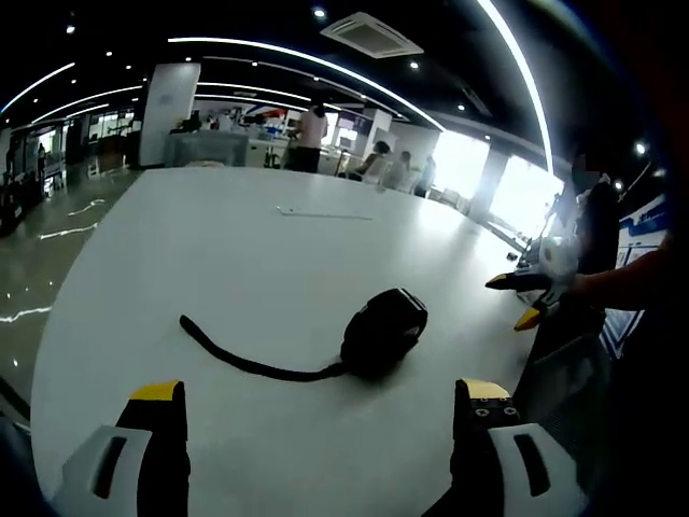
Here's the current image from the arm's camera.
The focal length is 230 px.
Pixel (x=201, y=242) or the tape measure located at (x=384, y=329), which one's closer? The tape measure located at (x=384, y=329)
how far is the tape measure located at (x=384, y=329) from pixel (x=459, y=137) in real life 605.3 cm
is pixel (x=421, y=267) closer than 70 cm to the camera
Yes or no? Yes
